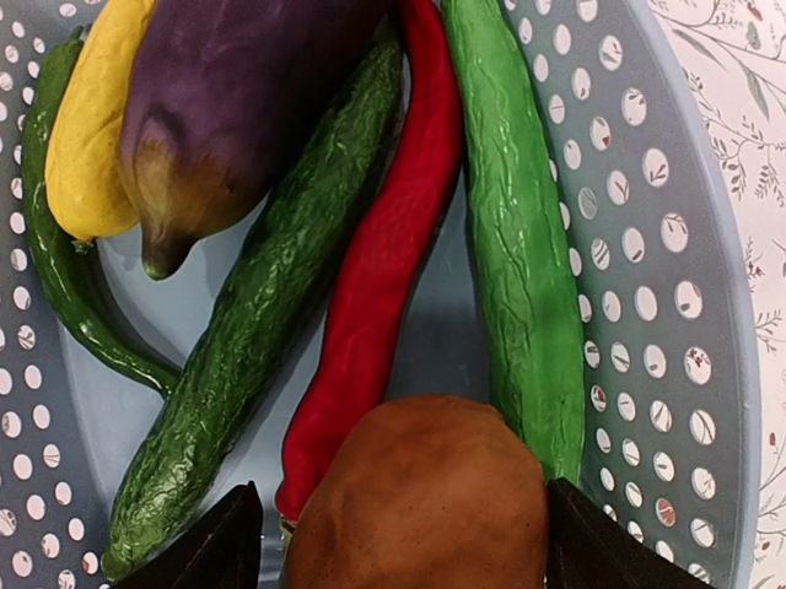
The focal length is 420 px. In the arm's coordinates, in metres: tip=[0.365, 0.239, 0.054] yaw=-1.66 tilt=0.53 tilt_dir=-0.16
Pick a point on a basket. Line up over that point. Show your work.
Basket: pixel (672, 457)
Where the gripper would land: (400, 506)
Offset right in the image ≈ 0.070 m
Offset up in the image ≈ 0.007 m
Image right, in the arm's axes = (cos(yaw), sin(yaw)) = (cos(-1.66), sin(-1.66)) = (-0.089, -0.996)
Image up, in the arm's axes = (-sin(yaw), cos(yaw)) = (0.996, -0.089)
Move = offset right × image right + offset up × image up = 0.070 × (-0.089, -0.996) + 0.007 × (0.996, -0.089) = (0.001, -0.070) m
Target = tip + move = (0.365, 0.239) + (0.001, -0.070) = (0.366, 0.169) m
Distance to move = √(0.001² + (-0.070)²) = 0.070 m
Lined up to begin with (within 0.02 m)? 0.070 ≥ 0.02, so no
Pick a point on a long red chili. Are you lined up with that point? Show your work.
Long red chili: pixel (391, 239)
Where the gripper would land: (400, 506)
Offset right in the image ≈ 0.000 m
Offset up in the image ≈ 0.069 m
Image right, in the arm's axes = (cos(yaw), sin(yaw)) = (cos(-1.66), sin(-1.66)) = (-0.089, -0.996)
Image up, in the arm's axes = (-sin(yaw), cos(yaw)) = (0.996, -0.089)
Move = offset right × image right + offset up × image up = 0.000 × (-0.089, -0.996) + 0.069 × (0.996, -0.089) = (0.069, -0.006) m
Target = tip + move = (0.365, 0.239) + (0.069, -0.006) = (0.434, 0.233) m
Distance to move = √(0.069² + (-0.006)²) = 0.069 m
Lined up (within 0.02 m)? 0.069 ≥ 0.02, so no
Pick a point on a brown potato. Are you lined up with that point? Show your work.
Brown potato: pixel (430, 500)
Where the gripper would land: (400, 506)
Offset right in the image ≈ 0.005 m
Offset up in the image ≈ 0.009 m
Image right, in the arm's axes = (cos(yaw), sin(yaw)) = (cos(-1.66), sin(-1.66)) = (-0.089, -0.996)
Image up, in the arm's axes = (-sin(yaw), cos(yaw)) = (0.996, -0.089)
Move = offset right × image right + offset up × image up = 0.005 × (-0.089, -0.996) + 0.009 × (0.996, -0.089) = (0.009, -0.006) m
Target = tip + move = (0.365, 0.239) + (0.009, -0.006) = (0.374, 0.233) m
Distance to move = √(0.009² + (-0.006)²) = 0.011 m
Lined up (within 0.02 m)? 0.011 < 0.02, so yes
